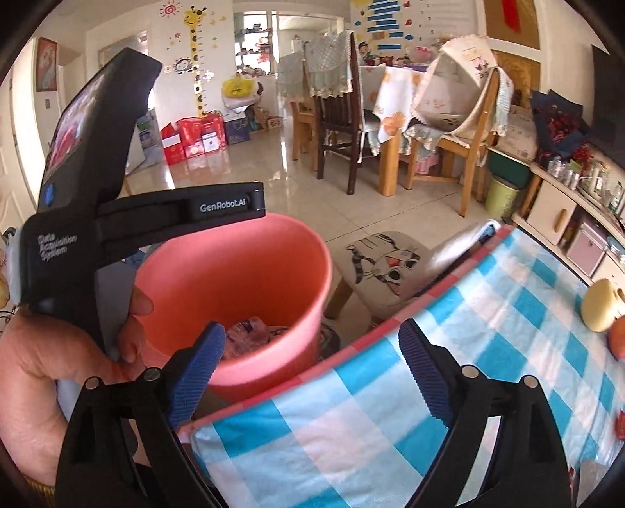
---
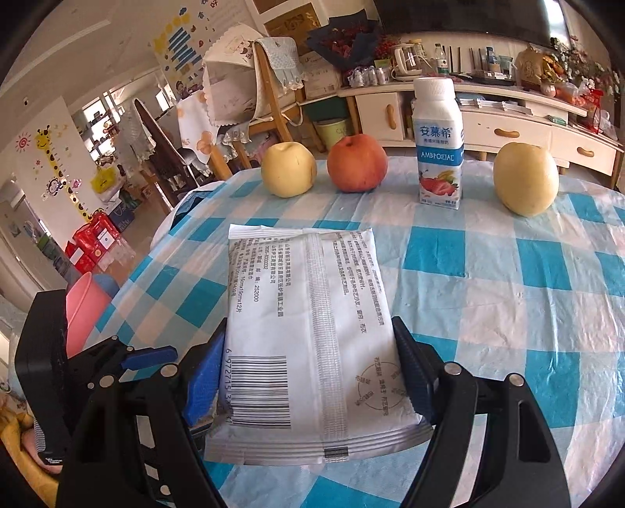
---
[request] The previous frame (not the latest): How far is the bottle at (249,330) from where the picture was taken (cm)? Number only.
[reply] 36.3
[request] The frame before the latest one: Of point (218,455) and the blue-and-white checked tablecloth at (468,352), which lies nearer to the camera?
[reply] point (218,455)
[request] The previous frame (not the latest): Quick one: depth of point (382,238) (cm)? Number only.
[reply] 64.2
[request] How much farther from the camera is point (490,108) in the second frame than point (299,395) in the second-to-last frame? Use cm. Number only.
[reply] 60.7
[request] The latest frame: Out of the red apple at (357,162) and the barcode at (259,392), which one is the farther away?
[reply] red apple
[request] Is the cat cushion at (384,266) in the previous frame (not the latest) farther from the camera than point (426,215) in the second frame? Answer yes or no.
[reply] Yes.
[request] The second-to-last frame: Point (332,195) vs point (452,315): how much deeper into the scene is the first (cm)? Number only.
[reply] 118.0
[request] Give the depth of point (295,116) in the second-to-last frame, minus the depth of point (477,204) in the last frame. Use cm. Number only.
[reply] 148.5
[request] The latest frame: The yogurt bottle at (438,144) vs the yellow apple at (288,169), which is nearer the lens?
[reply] yogurt bottle
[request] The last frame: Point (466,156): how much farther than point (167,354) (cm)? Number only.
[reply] 85.8
